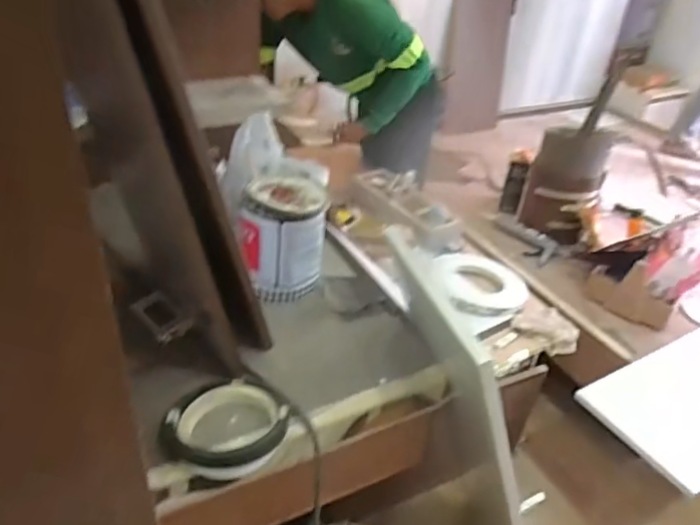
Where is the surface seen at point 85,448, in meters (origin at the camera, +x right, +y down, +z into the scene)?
(-0.313, 0.220, 0.672)

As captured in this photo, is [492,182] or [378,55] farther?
[492,182]

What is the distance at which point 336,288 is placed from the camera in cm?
116.2

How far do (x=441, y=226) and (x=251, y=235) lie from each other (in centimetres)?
87.6

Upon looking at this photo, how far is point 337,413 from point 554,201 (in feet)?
5.269

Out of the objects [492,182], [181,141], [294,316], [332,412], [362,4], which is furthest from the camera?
[492,182]

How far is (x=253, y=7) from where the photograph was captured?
1.390m

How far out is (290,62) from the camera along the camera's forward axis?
101.11 inches

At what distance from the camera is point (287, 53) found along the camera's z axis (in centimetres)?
256.0

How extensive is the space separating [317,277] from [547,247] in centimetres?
128.7

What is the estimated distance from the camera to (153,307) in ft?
3.578

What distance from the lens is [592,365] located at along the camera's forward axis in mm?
1692

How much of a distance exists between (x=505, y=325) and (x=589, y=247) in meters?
0.826

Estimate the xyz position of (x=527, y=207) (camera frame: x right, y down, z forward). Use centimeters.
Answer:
(71.8, -22.2, 230.3)

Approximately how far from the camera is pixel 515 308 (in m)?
1.586

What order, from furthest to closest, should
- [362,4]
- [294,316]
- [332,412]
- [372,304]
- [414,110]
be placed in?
[414,110] → [362,4] → [372,304] → [294,316] → [332,412]

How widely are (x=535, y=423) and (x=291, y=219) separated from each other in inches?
61.21

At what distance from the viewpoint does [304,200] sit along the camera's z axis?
3.483 feet

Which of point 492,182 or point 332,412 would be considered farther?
point 492,182

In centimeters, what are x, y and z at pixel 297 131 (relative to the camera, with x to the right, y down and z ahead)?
(-23.2, -57.6, 249.8)

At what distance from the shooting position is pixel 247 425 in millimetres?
903

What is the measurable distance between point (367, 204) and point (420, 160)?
0.886 ft

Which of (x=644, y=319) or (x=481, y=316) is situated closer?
(x=481, y=316)
